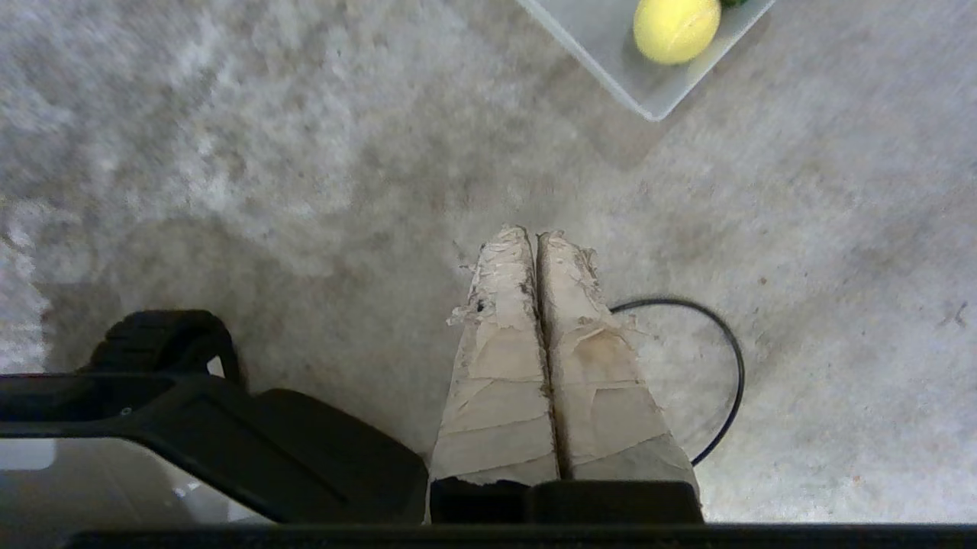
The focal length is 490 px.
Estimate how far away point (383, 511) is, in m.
0.360
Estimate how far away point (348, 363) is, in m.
0.523
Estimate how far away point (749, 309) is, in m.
0.491
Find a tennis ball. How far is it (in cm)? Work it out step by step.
Position in the image: (675, 29)
Opposite edges: (633, 32), (715, 32)
Size in pixels = 715 − 633 = 82 px
Physical size ≈ 6.3 cm
Depth = focal length × physical size ÷ size in pixels = 490 × 6.3 ÷ 82 = 37.6 cm
